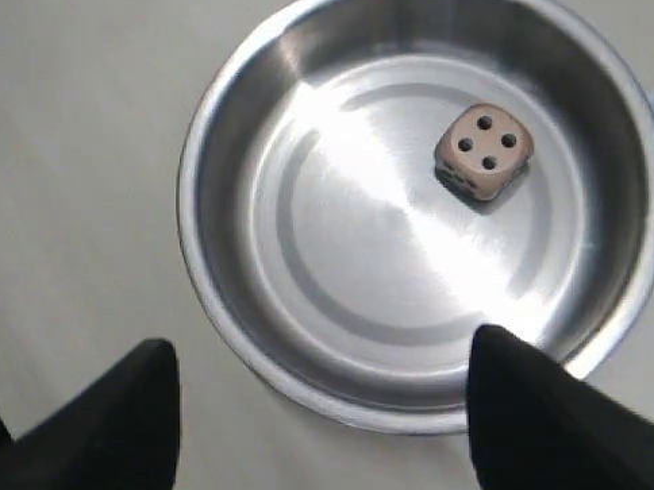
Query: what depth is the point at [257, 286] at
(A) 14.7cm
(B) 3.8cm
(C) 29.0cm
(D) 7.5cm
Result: C
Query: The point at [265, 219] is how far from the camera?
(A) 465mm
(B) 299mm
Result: B
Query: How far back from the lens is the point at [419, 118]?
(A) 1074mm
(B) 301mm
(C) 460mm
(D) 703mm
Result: B
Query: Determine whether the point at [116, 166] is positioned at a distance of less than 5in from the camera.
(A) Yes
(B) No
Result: B
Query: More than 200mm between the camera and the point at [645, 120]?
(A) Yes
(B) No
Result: A
